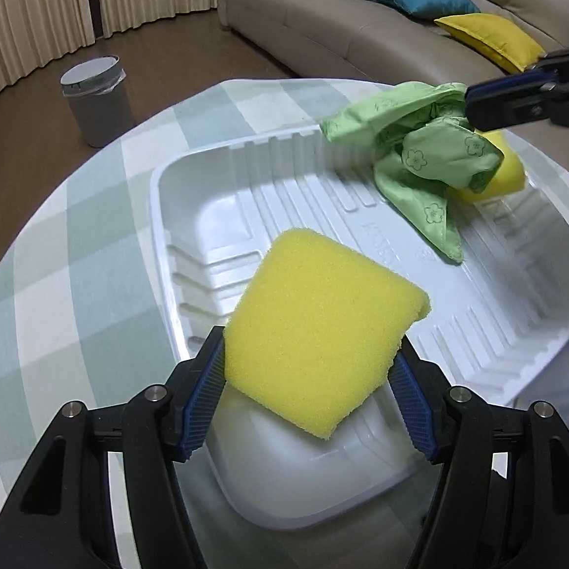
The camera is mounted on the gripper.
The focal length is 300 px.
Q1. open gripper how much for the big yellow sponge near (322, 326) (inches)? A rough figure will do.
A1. 2 inches

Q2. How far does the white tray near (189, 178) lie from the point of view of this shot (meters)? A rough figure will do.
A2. 0.17 meters

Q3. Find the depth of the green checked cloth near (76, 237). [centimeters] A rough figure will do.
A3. 16 centimeters

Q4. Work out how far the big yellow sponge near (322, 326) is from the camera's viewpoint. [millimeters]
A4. 100 millimeters

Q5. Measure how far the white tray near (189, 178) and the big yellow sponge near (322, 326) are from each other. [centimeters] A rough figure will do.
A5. 12 centimeters

